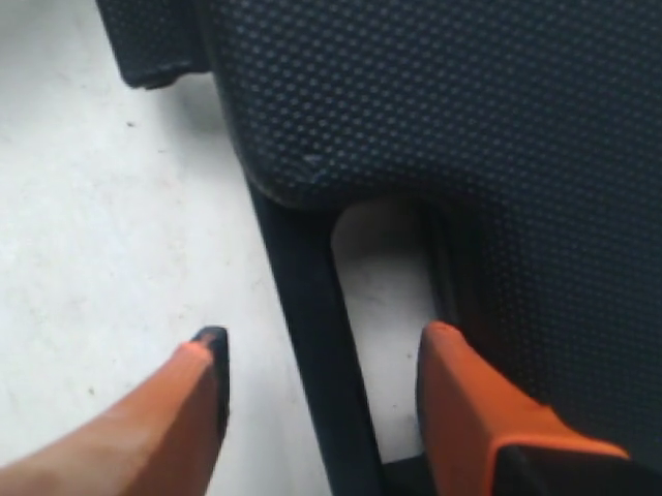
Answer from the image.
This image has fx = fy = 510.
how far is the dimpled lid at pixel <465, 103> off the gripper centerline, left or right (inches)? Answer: The lateral shift required before the jaws line up with the dimpled lid at pixel <465, 103> is 1.0 inches right.
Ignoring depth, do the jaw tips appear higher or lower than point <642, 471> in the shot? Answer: The jaw tips are higher in the shot.
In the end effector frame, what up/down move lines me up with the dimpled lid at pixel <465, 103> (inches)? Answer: In the end effector's frame, the dimpled lid at pixel <465, 103>'s up/down displacement from the approach line is 2.4 inches up.
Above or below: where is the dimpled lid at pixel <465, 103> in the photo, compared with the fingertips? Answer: The dimpled lid at pixel <465, 103> appears above the fingertips in the photo.
